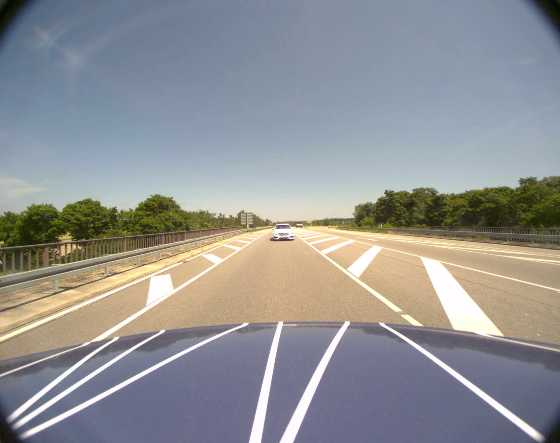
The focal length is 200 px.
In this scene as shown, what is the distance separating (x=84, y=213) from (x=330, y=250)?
1754 inches

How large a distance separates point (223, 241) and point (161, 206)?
25555 mm

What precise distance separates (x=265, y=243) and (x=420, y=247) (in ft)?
34.7

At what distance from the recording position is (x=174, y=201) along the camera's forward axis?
40752 mm

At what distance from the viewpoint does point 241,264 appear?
7.98 meters

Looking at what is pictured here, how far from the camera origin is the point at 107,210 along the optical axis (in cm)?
3752

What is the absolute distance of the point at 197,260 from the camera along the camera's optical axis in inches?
362

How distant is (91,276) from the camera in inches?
196

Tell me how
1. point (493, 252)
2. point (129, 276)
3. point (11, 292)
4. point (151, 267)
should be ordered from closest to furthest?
point (11, 292) → point (129, 276) → point (151, 267) → point (493, 252)

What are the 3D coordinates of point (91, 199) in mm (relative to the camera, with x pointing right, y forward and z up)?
(-36143, 37511, 4592)

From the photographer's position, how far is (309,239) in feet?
58.7

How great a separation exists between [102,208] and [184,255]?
40632 mm

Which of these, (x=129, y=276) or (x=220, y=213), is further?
(x=220, y=213)

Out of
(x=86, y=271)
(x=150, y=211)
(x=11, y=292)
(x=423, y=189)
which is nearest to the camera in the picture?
(x=11, y=292)

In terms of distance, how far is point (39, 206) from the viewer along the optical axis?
34.6 meters

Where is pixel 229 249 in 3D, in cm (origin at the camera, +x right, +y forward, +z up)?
(-341, 1299, -170)

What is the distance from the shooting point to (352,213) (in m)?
76.0

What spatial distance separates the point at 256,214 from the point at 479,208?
61425mm

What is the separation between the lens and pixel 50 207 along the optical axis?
35402 millimetres

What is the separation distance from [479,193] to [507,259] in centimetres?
4371

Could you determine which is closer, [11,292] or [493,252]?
[11,292]

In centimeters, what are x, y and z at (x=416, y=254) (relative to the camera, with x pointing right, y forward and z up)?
(667, 972, -149)

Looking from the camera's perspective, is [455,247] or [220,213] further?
[220,213]
